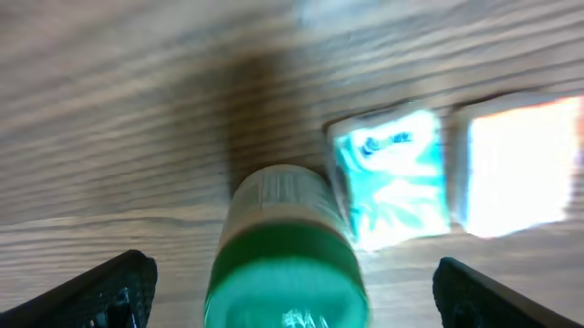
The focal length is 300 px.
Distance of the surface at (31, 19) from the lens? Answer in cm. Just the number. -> 14.5
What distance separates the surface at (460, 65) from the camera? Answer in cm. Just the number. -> 16.0
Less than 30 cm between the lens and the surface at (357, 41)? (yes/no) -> Yes
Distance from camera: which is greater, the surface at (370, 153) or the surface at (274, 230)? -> surface at (370, 153)
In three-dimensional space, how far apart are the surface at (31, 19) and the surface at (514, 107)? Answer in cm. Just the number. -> 24.2
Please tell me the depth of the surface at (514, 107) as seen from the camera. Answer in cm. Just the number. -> 14.5
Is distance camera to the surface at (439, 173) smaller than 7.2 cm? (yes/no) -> No
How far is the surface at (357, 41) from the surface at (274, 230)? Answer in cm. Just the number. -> 10.6
